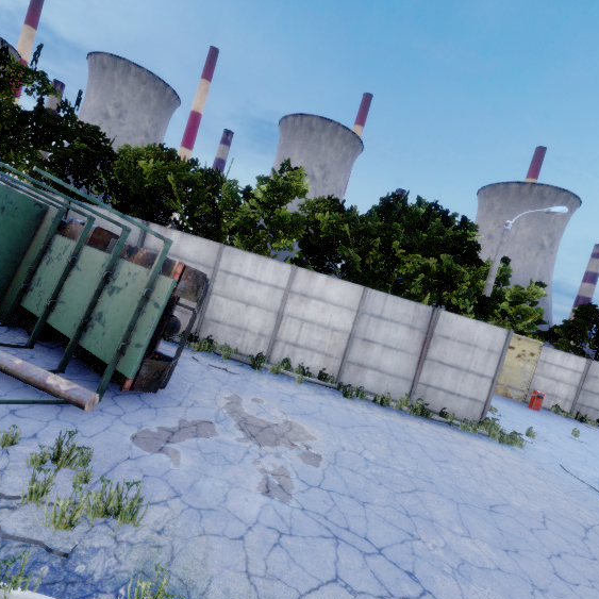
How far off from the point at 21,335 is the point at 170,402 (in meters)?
4.42

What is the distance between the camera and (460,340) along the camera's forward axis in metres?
12.8

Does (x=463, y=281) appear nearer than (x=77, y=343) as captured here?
No

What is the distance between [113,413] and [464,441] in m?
9.92

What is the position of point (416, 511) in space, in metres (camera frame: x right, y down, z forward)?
(2.05, 3.71, 6.16)

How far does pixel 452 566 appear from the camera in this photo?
5.06 meters

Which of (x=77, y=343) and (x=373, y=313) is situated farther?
(x=373, y=313)

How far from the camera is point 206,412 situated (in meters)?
7.35

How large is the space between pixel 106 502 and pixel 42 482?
2.53ft

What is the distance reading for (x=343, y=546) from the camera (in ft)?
15.6

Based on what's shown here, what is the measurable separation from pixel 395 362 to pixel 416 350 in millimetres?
910

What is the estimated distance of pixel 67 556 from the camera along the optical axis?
11.1 feet

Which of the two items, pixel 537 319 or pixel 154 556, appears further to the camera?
pixel 537 319

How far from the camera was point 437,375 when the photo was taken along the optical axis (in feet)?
42.1

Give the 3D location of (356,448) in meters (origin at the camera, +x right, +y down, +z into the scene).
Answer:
(1.30, 3.38, 7.91)

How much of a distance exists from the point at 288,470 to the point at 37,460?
377 centimetres

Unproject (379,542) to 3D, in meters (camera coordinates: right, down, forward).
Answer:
(1.15, 3.50, 5.07)

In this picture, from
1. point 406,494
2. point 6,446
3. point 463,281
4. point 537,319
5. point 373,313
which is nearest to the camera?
point 6,446

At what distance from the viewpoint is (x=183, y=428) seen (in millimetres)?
6426

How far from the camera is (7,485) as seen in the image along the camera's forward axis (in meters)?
3.88

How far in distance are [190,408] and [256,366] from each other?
4.17m

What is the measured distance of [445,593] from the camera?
4.53 metres

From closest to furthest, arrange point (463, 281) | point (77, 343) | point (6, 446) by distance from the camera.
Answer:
point (6, 446) → point (77, 343) → point (463, 281)
